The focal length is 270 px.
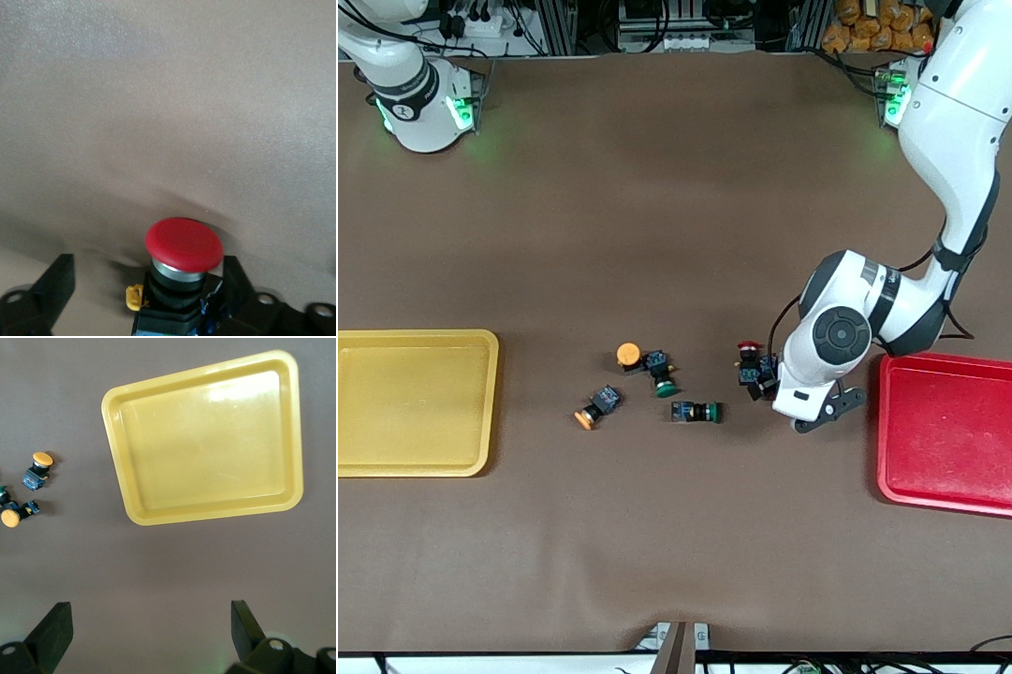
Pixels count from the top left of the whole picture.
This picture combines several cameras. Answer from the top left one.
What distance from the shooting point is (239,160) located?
13.9 cm

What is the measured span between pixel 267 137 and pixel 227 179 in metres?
0.029

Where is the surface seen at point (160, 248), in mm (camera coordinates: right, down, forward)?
(-3, 37, 125)

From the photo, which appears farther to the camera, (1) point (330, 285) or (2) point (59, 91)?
(1) point (330, 285)

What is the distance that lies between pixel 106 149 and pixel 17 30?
0.067 m

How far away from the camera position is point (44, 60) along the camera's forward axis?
0.414ft

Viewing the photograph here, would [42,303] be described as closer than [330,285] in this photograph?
Yes

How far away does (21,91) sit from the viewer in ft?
0.427

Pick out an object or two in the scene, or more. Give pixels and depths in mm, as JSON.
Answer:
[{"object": "red button", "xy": [184, 244], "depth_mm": 128}]

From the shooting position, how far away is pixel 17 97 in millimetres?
131

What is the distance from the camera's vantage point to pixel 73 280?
0.495 feet

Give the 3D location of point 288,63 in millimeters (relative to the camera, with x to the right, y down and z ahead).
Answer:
(56, -48, 126)

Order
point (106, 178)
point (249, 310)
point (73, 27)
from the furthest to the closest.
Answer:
1. point (106, 178)
2. point (73, 27)
3. point (249, 310)

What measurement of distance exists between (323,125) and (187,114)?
67 millimetres

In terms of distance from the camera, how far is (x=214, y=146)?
137 mm

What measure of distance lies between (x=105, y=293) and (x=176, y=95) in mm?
123

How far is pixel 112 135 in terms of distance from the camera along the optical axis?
0.136 m

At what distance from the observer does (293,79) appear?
0.418ft
